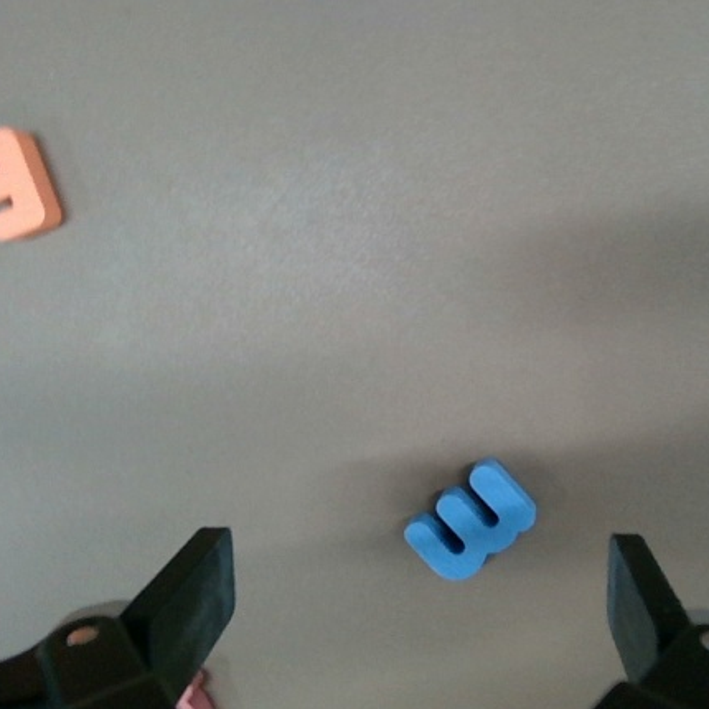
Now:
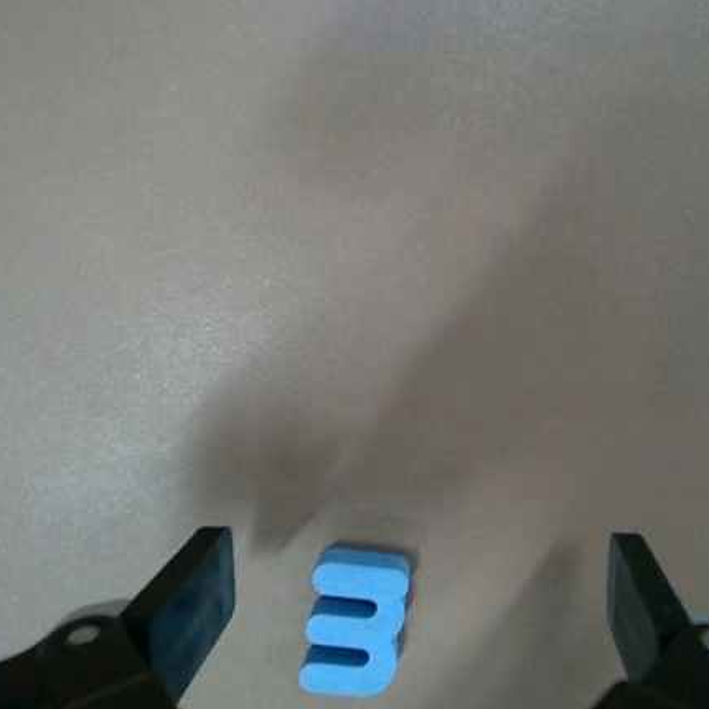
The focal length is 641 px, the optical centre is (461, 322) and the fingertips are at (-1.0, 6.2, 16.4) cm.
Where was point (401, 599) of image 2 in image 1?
[518, 530]
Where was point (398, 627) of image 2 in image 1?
[500, 547]
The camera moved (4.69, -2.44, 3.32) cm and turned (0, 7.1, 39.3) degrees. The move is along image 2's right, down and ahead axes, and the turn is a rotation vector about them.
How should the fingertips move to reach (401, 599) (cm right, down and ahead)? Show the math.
Match in image 1: (518, 530)
Lens distortion: small
With the camera's turn undone = (518, 530) rotated by (0, -7.1, -39.3) degrees = (561, 471)
Disparity in x = 561 − 401 = 160 px
Pixels from centre = 561 − 461 = 100 px
Depth = (focal length × move right − pixels from centre × move ahead) / disparity = (641 × 4.69 − 100 × 3.32) / 160 = (3006.29 − 332) / 160 = 2674.29 / 160 = 16.7 cm
Right of the camera = (x − centre x) × depth / focal length = (401 − 461) × 16.7 / 641 = -1.6 cm
Down from the camera = (y − centre y) × depth / focal length = (599 − 322) × 16.7 / 641 = 7.2 cm
From the fingertips = (right, down, depth) − fingertips = (-1.6, 7.2, 16.7) − (-1.0, 6.2, 16.4) = (-0.6, 1.0, 0.3) cm
Is that point where the fingertips would close? maybe
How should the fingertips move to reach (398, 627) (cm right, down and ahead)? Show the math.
Match in image 1: (500, 547)
Lens distortion: small
With the camera's turn undone = (500, 547) rotated by (0, -7.1, -39.3) degrees = (559, 495)
Disparity in x = 559 − 398 = 161 px
Pixels from centre = 559 − 461 = 98 px
Depth = (focal length × move right − pixels from centre × move ahead) / disparity = (641 × 4.69 − 98 × 3.32) / 161 = (3006.29 − 325.36) / 161 = 2680.93 / 161 = 16.7 cm
Right of the camera = (x − centre x) × depth / focal length = (398 − 461) × 16.7 / 641 = -1.6 cm
Down from the camera = (y − centre y) × depth / focal length = (627 − 322) × 16.7 / 641 = 7.9 cm
From the fingertips = (right, down, depth) − fingertips = (-1.6, 7.9, 16.7) − (-1.0, 6.2, 16.4) = (-0.6, 1.7, 0.3) cm
Is that point where the fingertips would close? maybe
